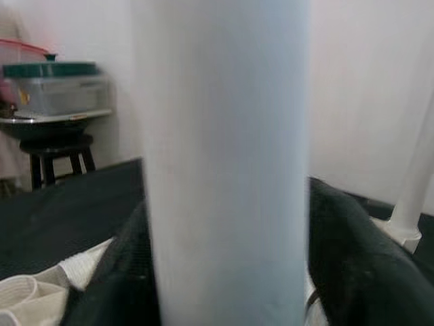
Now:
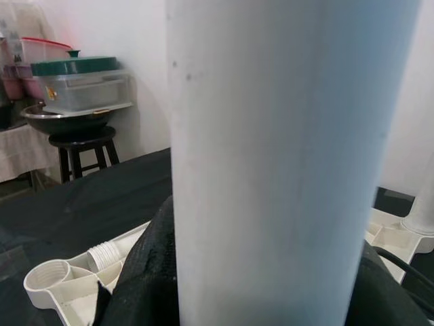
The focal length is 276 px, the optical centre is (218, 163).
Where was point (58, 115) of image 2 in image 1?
[31, 120]
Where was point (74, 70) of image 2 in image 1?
[50, 73]
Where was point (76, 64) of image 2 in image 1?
[53, 68]
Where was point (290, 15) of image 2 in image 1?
out of view
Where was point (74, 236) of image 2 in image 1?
[41, 247]
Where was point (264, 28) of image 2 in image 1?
out of view
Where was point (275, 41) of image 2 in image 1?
out of view
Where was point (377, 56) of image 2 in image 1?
out of view
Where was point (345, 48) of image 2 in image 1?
out of view
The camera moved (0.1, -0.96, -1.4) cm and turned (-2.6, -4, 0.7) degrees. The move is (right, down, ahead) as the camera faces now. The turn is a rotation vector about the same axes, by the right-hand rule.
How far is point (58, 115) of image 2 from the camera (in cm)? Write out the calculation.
Same point in image 1: (31, 120)
Lens distortion: small
Corrected for the turn = (31, 120) rotated by (2.6, 4, -0.7) degrees = (56, 111)
Parallax in y = 111 - 115 = -4 px, too small to triangulate
Depth by eye ≈ 87.5 cm
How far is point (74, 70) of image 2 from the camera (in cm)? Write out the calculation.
Same point in image 1: (50, 73)
Lens distortion: small
Corrected for the turn = (50, 73) rotated by (2.6, 4, -0.7) degrees = (72, 65)
Parallax in y = 65 - 70 = -5 px, too small to triangulate
Depth by eye ≈ 86.4 cm
